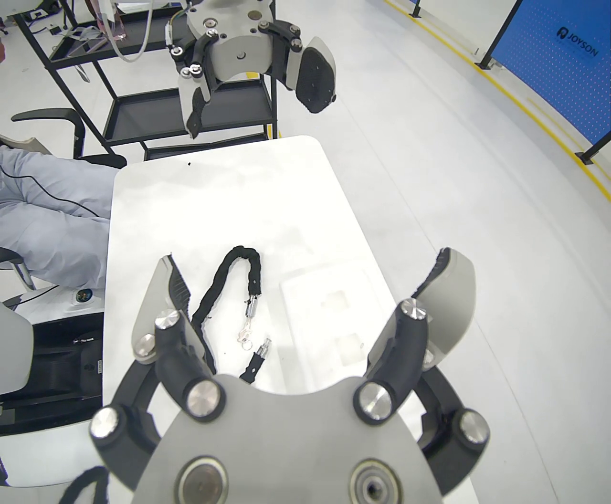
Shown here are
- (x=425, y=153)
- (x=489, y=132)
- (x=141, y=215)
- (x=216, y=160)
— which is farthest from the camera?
(x=489, y=132)

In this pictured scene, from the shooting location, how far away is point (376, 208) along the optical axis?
4.322 ft

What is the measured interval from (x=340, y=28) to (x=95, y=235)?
3087 mm

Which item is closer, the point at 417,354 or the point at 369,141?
the point at 417,354

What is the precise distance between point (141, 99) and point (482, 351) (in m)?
2.050

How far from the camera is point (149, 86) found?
5.963ft

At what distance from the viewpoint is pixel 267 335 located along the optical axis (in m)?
0.455

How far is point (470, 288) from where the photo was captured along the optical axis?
0.256ft

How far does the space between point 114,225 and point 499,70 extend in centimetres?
335.7

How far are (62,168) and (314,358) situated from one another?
3.047 feet

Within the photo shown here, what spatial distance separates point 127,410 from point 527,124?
2.925m

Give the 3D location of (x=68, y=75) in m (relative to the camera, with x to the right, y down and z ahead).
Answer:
(-2.163, -1.592, 1.916)

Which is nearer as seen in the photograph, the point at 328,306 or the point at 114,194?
the point at 328,306

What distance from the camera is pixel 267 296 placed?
1.605 feet

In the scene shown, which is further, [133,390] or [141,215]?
[141,215]

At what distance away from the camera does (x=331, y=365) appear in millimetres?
407

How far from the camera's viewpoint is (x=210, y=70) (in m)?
0.195

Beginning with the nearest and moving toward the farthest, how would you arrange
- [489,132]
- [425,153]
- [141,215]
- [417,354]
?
1. [417,354]
2. [141,215]
3. [425,153]
4. [489,132]

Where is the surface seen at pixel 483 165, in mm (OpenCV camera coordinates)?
(1320, -556, 1525)

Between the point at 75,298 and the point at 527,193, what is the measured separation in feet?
8.083

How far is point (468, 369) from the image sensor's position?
3.160 feet

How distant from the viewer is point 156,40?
706 mm

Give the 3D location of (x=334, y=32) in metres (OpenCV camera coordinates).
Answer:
(0.396, -2.251, 2.280)
